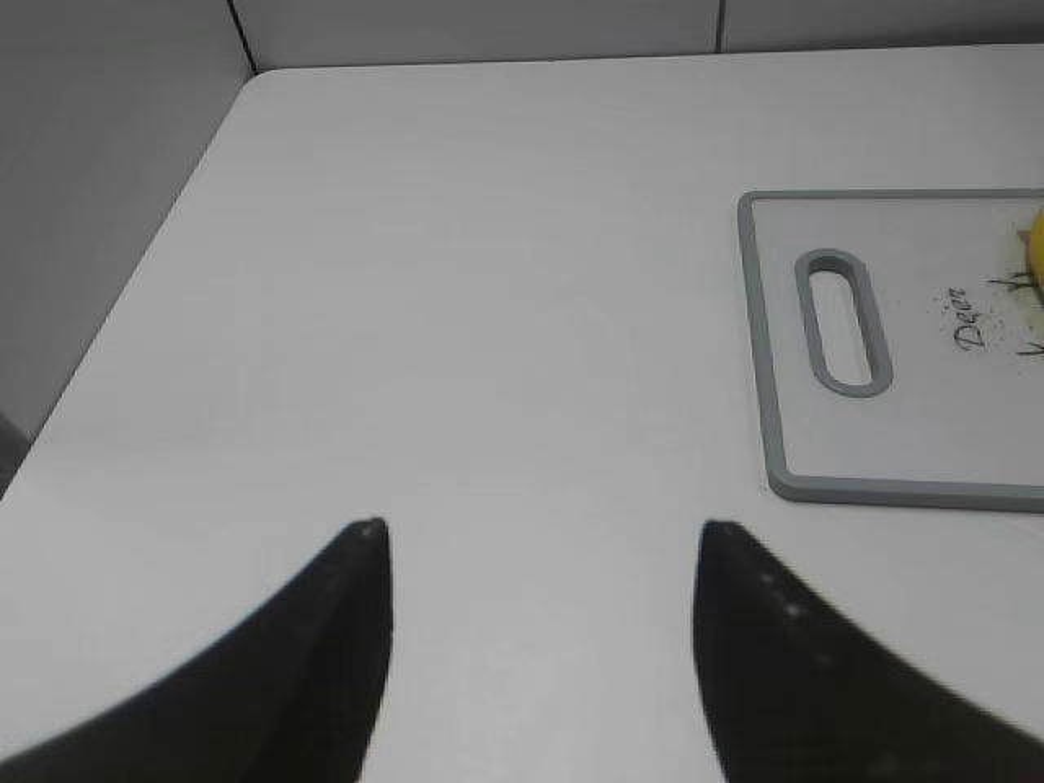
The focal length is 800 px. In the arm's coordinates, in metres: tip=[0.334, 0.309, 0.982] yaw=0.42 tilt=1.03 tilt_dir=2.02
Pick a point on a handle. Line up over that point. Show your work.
Handle: at (824, 260)
Going straight down, the gripper lands: below the picture
Error right in the picture ≈ 0.163 m
Error up in the picture ≈ 0.301 m
Picture right, in the arm's axes = (cos(yaw), sin(yaw)) = (cos(0.42), sin(0.42)) = (0.913, 0.408)
Picture up, in the arm's axes = (-sin(yaw), cos(yaw)) = (-0.408, 0.913)
Move = error right * picture right + error up * picture up = 0.163 * (0.913, 0.408) + 0.301 * (-0.408, 0.913) = (0.026, 0.341) m
New position = tip + move = (0.334, 0.309) + (0.026, 0.341) = (0.360, 0.650) m
Distance to move = sqrt(0.026^2 + 0.341^2) = 0.342 m
Lined up before moving (within 0.02 m)? 0.342 >= 0.02, so no
